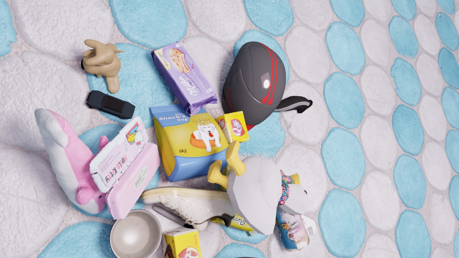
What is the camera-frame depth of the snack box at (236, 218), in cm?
91.7
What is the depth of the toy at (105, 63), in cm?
78.2
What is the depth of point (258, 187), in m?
0.704
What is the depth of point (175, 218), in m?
0.826
